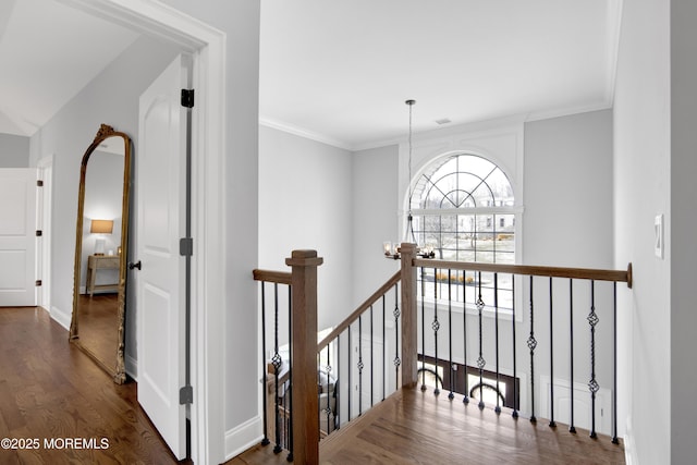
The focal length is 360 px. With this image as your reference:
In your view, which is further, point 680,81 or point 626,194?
point 626,194

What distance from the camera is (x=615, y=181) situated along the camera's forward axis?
337cm

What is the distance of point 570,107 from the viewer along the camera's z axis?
14.0ft

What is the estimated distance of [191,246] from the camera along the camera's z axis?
1748 mm

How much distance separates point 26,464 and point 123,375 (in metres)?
0.88

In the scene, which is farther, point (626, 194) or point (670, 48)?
point (626, 194)

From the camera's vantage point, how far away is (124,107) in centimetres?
275

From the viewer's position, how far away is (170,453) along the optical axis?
5.88 ft

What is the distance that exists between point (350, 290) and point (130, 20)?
5182 mm

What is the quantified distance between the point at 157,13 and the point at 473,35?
7.42 ft

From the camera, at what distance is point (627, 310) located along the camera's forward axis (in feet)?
6.81

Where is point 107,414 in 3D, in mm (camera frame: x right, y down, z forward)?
(-1425, 1075, 2111)

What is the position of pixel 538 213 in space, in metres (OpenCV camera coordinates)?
(2.42, -0.24, 4.55)

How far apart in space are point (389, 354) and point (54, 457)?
468 cm

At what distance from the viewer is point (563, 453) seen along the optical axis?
5.95 ft

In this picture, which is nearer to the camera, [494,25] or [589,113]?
[494,25]

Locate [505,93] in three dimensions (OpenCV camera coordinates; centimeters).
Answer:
(172, -153, 392)

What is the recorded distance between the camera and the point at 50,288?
4270mm

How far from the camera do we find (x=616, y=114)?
10.5 feet

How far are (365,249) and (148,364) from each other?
4302 millimetres

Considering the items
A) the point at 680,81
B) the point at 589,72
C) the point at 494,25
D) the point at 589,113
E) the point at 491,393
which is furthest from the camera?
the point at 491,393

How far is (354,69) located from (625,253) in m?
2.64

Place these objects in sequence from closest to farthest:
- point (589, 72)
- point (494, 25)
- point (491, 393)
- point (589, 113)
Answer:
point (494, 25), point (589, 72), point (589, 113), point (491, 393)
